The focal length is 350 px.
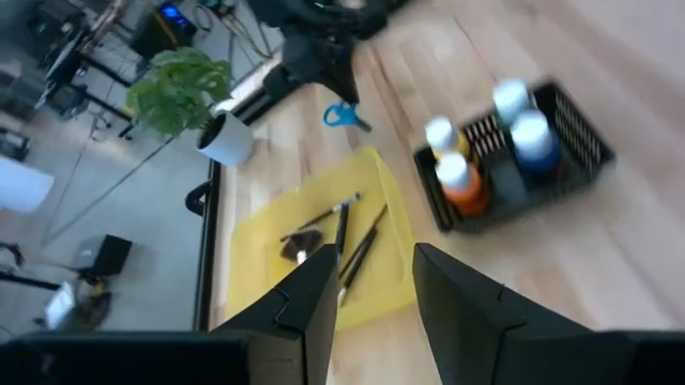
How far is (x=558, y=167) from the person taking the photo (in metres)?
0.293

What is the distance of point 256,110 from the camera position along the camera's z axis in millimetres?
750

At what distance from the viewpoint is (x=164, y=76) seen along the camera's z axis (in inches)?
22.83

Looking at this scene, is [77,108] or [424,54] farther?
[77,108]

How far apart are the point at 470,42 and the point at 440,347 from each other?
1.660 feet

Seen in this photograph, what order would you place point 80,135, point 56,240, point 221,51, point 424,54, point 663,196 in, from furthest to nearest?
point 80,135 > point 56,240 > point 221,51 > point 424,54 > point 663,196

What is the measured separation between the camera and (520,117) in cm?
29.8

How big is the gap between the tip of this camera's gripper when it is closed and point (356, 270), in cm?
32.7

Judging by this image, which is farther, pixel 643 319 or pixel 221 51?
pixel 221 51

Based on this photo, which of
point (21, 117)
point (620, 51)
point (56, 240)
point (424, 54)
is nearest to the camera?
point (620, 51)

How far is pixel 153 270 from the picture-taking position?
259.5cm

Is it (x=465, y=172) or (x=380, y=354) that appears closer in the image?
(x=465, y=172)

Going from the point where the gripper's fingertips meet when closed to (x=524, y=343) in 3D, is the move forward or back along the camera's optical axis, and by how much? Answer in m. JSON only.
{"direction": "back", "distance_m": 0.057}

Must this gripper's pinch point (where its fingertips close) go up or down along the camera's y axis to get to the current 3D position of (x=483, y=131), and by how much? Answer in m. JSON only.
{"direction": "up", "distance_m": 0.088}

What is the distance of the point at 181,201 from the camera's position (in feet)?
9.230

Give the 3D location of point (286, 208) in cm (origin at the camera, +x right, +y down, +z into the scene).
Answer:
(-8.4, 1.7, 49.1)

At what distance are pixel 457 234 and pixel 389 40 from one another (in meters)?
0.394

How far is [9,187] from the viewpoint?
405.4 cm

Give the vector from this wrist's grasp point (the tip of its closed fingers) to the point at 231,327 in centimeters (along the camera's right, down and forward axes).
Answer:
(-2.9, 0.3, -5.2)

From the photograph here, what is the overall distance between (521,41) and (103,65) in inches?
194.91

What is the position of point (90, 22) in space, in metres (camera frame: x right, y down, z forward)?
(-2.881, -1.954, 3.870)

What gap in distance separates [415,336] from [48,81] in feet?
15.678

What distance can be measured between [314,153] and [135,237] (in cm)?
305.6

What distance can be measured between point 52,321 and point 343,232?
337.5 cm

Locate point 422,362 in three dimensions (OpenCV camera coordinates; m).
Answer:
(0.076, 0.164, 0.341)

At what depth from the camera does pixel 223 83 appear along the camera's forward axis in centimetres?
59.1

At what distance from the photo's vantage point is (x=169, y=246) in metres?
2.614
